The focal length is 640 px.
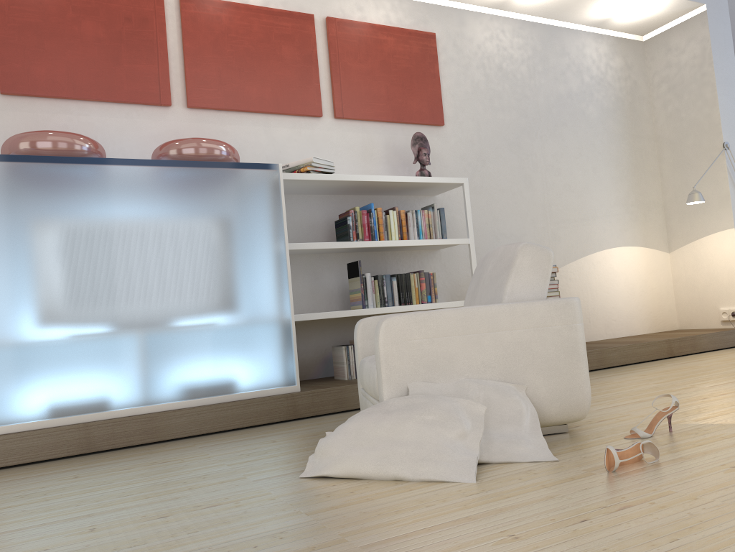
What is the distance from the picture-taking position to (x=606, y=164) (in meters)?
6.23

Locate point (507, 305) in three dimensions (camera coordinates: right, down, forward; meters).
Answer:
(0.58, 0.12, 2.63)

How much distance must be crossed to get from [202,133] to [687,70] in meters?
4.78

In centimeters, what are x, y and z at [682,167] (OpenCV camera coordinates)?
(314, -108, 635)

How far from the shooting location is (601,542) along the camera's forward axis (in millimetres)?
1491

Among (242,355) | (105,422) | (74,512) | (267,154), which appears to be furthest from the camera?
(267,154)

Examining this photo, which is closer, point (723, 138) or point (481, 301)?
point (481, 301)

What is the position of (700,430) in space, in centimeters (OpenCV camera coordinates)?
(134, 62, 256)

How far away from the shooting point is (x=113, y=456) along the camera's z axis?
10.4ft

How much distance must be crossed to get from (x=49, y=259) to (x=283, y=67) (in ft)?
7.45

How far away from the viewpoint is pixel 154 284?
351 centimetres

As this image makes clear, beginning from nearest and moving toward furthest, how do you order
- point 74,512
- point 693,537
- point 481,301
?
point 693,537
point 74,512
point 481,301

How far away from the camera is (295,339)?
385 centimetres

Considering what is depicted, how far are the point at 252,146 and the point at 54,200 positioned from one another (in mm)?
1579

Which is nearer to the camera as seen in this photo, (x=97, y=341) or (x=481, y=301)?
(x=481, y=301)

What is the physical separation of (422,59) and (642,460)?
13.0 ft

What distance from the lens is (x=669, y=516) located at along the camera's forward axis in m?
1.62

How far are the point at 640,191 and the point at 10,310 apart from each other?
5.67 meters

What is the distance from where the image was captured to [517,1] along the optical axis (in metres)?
5.65

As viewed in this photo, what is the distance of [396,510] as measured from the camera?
1.87 metres

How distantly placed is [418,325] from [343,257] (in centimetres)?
230

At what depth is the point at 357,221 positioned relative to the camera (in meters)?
4.46

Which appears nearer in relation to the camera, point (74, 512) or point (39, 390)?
point (74, 512)
